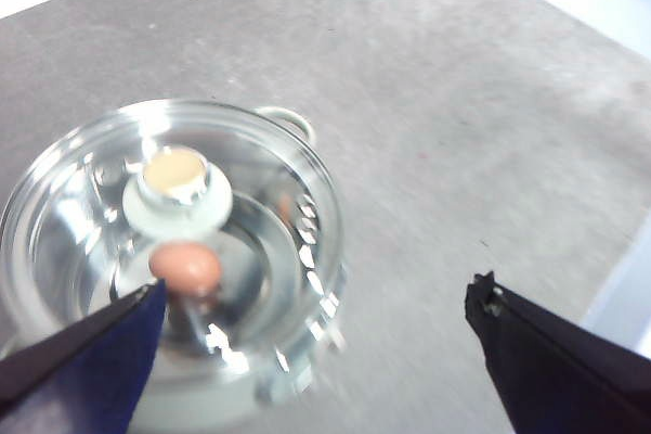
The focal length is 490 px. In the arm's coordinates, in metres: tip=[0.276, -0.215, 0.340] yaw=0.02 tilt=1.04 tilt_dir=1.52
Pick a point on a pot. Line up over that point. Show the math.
Pot: at (260, 307)
Spot straight below the gripper: below the image
Gap right in the image ≈ -0.022 m
Gap up in the image ≈ 0.137 m
Image right, in the arm's axes = (cos(yaw), sin(yaw)) = (cos(0.02), sin(0.02)) = (1.000, 0.020)
Image up, in the arm's axes = (-sin(yaw), cos(yaw)) = (-0.020, 1.000)
Move = gap right × image right + gap up × image up = -0.022 × (1.000, 0.020) + 0.137 × (-0.020, 1.000) = (-0.025, 0.137) m
Target = tip + move = (0.276, -0.215) + (-0.025, 0.137) = (0.251, -0.078) m
Length of the move = √((-0.025)² + 0.137²) = 0.139 m
Already lined up (within 0.02 m)? 0.139 ≥ 0.02, so no
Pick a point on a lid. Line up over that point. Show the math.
Lid: at (170, 242)
Spot straight below the gripper: below the image
Gap right in the image ≈ -0.082 m
Gap up in the image ≈ 0.118 m
Image right, in the arm's axes = (cos(yaw), sin(yaw)) = (cos(0.02), sin(0.02)) = (1.000, 0.020)
Image up, in the arm's axes = (-sin(yaw), cos(yaw)) = (-0.020, 1.000)
Move = gap right × image right + gap up × image up = -0.082 × (1.000, 0.020) + 0.118 × (-0.020, 1.000) = (-0.084, 0.116) m
Target = tip + move = (0.276, -0.215) + (-0.084, 0.116) = (0.192, -0.099) m
Length of the move = √((-0.084)² + 0.116²) = 0.143 m
Already lined up (within 0.02 m)? 0.143 ≥ 0.02, so no
